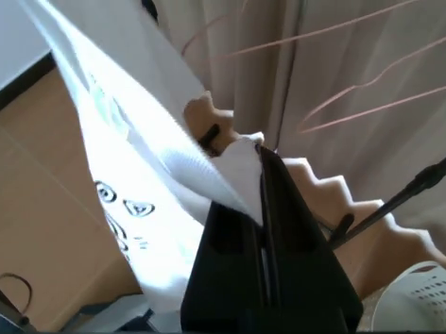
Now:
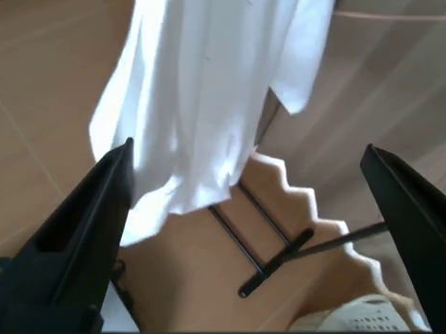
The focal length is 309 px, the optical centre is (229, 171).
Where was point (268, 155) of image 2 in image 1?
[290, 156]
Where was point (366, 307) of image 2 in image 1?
[420, 275]
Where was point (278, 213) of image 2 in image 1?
[314, 207]
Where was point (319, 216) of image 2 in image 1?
[355, 199]
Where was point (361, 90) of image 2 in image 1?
[351, 78]
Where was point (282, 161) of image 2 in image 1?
[304, 159]
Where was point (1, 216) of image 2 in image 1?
[74, 271]
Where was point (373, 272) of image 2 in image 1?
[424, 241]
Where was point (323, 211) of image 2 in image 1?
[357, 193]
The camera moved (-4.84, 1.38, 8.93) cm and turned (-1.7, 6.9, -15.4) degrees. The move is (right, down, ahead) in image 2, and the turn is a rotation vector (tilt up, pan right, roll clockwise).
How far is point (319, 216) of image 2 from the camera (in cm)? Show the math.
Match in image 1: (355, 199)
Lens distortion: small
Corrected for the turn = (355, 199) rotated by (1.7, -6.9, 15.4) degrees = (303, 215)
Parallax in x = 303 - 319 = -16 px
Pixels from centre = 303 - 229 = 74 px
Depth = (focal length × move right - pixels from centre × move ahead) / parallax = (309 × (-4.84) - 74 × 8.93) / (-16) = (-1495.56 - 660.82) / (-16) = -2156.38 / (-16) = 134.8 cm
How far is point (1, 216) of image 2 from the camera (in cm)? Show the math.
Match in image 1: (74, 271)
Lens distortion: small
Corrected for the turn = (74, 271) rotated by (1.7, -6.9, 15.4) degrees = (4, 215)
Parallax in x = 4 - 1 = 3 px, too small to triangulate
Estimated depth ≈ 115.7 cm
